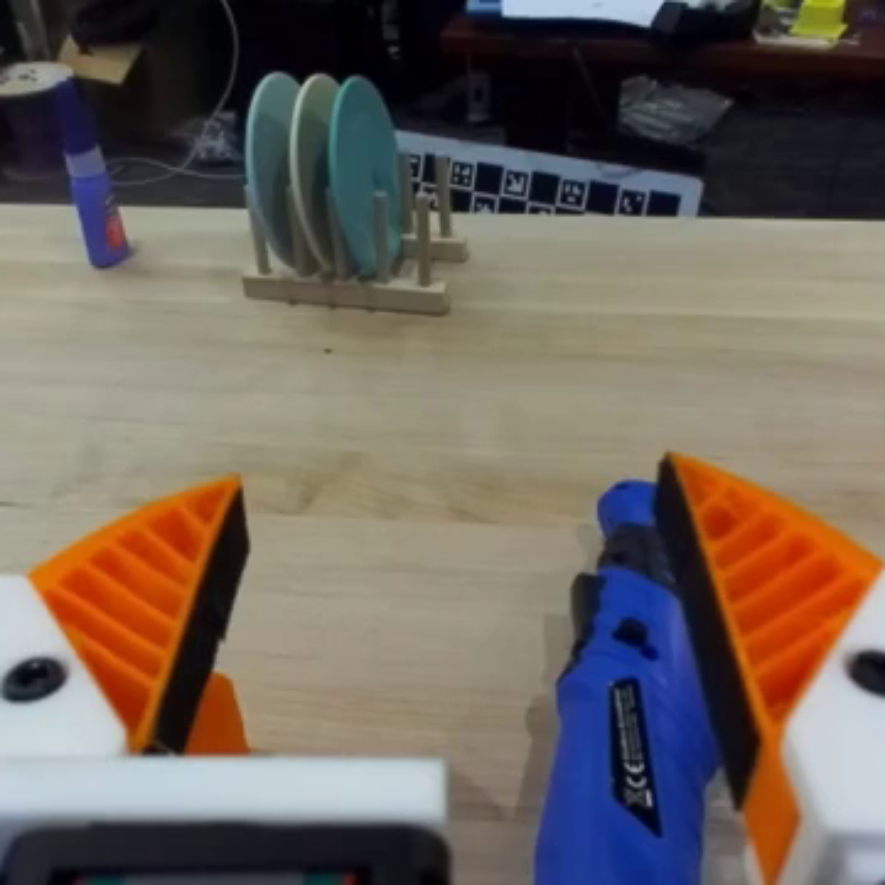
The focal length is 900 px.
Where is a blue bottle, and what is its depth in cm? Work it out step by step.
Location: (106, 242)
Edge pixels: (62, 84), (112, 263)
Size in the image = sqrt((112 - 62)^2 + (263 - 84)^2) = 186 px
Physical size: about 11.4 cm
Depth = focal length * physical size / size in the image = 900 * 11.4 / 186 = 55.2 cm
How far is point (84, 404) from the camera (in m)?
0.476
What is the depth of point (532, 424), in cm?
45.7
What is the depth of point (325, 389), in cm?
48.5
